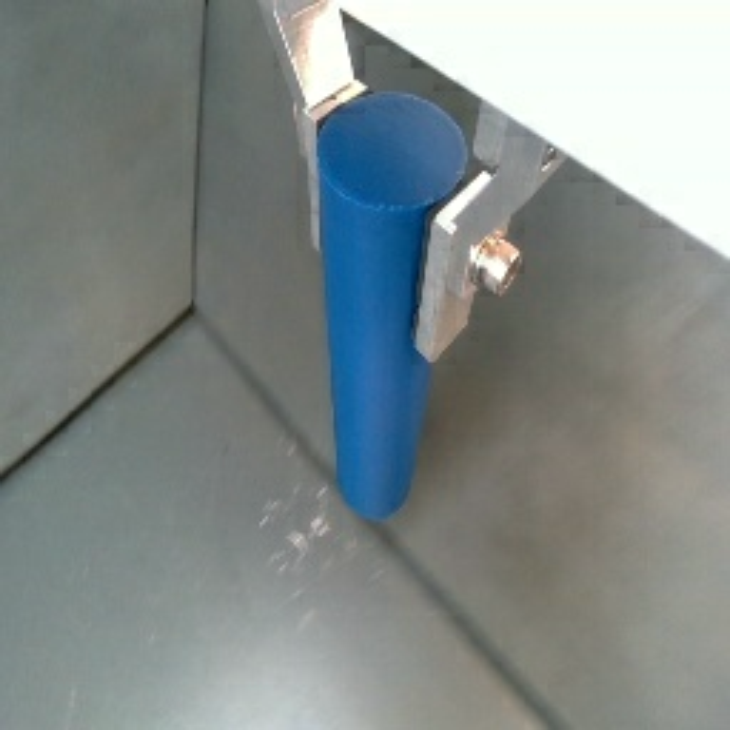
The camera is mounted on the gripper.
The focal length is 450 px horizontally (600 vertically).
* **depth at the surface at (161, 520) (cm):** 29.8
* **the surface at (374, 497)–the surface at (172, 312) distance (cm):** 23.9
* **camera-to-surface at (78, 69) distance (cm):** 32.4
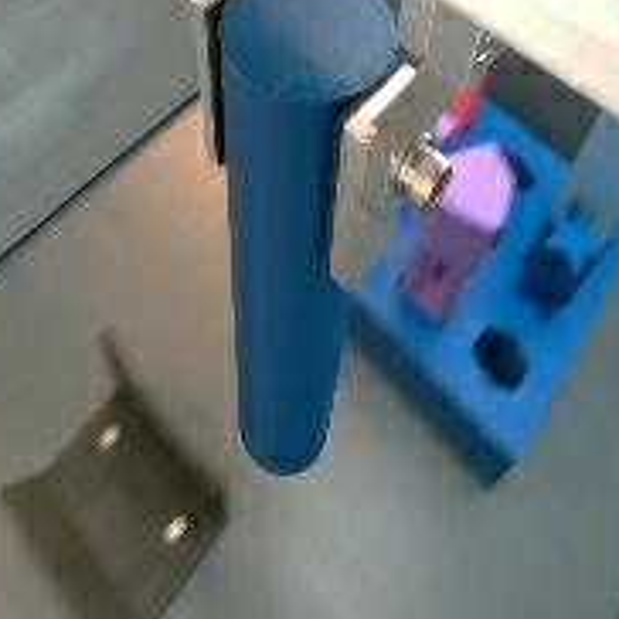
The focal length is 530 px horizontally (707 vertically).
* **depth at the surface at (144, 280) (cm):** 47.0
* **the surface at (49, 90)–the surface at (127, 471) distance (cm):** 27.8
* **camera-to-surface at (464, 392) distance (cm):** 40.8
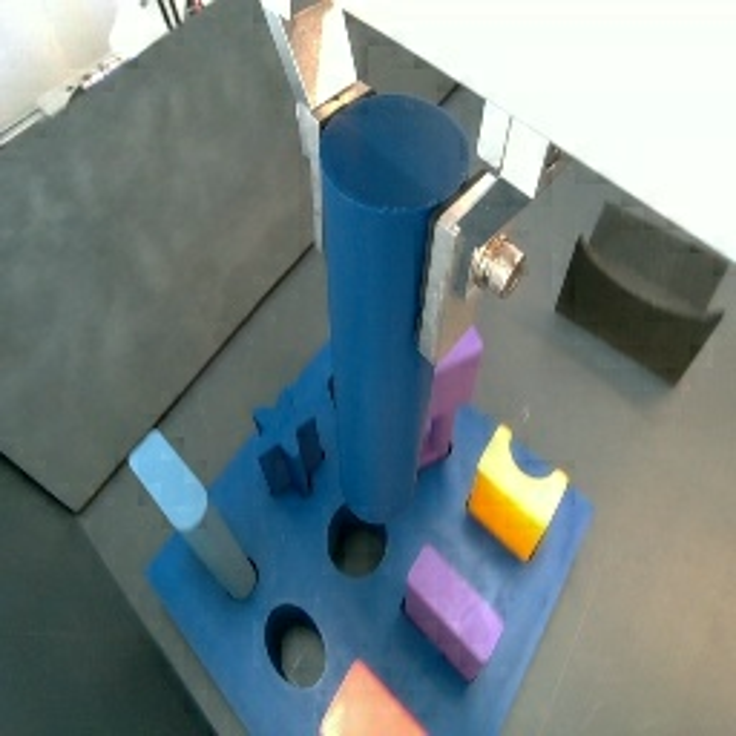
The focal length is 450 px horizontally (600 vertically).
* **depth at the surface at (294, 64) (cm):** 12.0
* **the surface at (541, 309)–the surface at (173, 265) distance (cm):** 36.9
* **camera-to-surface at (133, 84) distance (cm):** 41.4
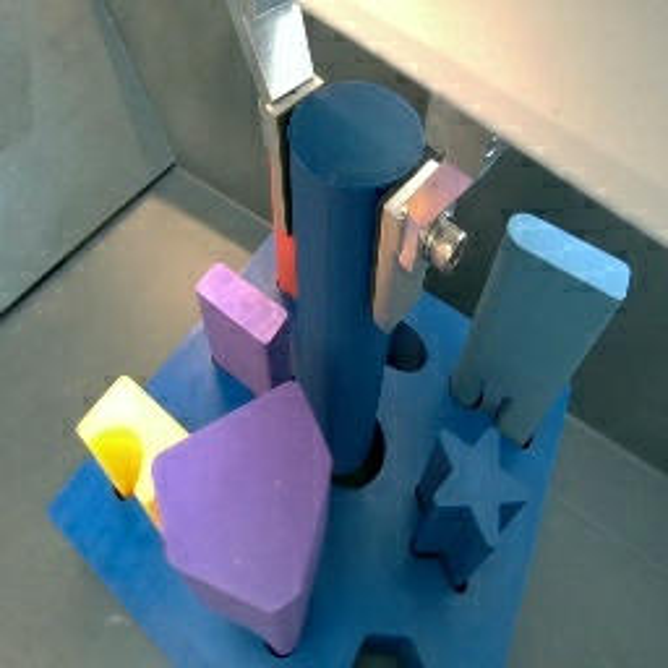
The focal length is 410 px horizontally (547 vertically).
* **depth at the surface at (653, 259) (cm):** 24.9
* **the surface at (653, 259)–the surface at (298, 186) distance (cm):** 24.7
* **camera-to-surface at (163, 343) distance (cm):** 33.2
